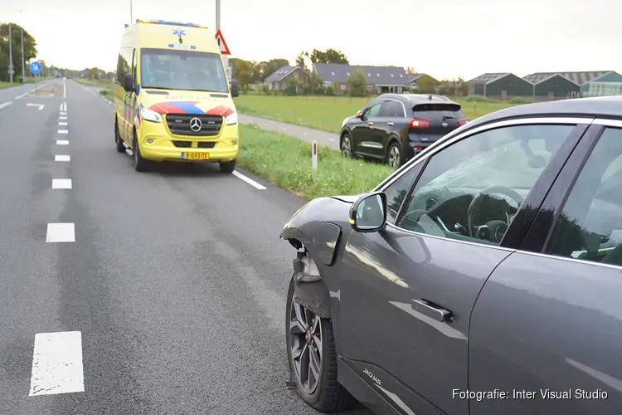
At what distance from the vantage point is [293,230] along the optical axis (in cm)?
402

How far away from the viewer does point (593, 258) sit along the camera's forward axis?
210 cm

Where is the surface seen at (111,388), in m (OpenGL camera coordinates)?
(-1.10, -1.00, -4.09)

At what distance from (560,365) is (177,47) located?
46.2ft

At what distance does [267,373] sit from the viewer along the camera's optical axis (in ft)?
14.4

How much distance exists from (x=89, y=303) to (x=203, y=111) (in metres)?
8.75

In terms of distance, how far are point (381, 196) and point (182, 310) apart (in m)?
2.93

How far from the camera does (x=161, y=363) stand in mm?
4488

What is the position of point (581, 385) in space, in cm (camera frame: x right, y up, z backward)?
(69, -45, -188)

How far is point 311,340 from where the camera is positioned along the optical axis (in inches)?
150

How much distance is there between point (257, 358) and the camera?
461cm

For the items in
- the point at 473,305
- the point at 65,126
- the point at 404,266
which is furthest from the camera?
the point at 65,126

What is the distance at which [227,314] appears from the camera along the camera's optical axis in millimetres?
5520

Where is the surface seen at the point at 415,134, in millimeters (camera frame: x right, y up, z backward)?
(2207, 1556, -15656)

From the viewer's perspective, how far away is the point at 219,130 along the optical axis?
46.2 feet

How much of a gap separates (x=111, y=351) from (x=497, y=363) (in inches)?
122

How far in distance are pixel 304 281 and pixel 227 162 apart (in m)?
10.9

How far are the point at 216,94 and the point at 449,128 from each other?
4974mm

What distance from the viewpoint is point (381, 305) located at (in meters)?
2.96

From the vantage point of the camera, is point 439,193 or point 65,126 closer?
point 439,193

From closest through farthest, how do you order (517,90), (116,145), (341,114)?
(116,145) < (341,114) < (517,90)

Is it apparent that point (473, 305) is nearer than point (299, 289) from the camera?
Yes

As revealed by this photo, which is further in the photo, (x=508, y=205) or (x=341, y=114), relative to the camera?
(x=341, y=114)
